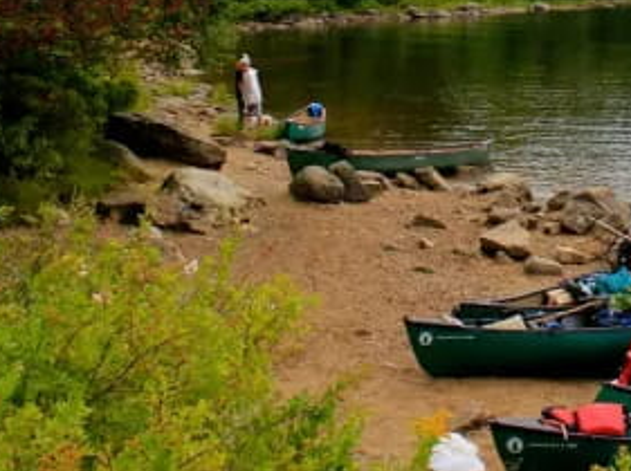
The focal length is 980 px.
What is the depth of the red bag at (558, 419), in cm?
949.2
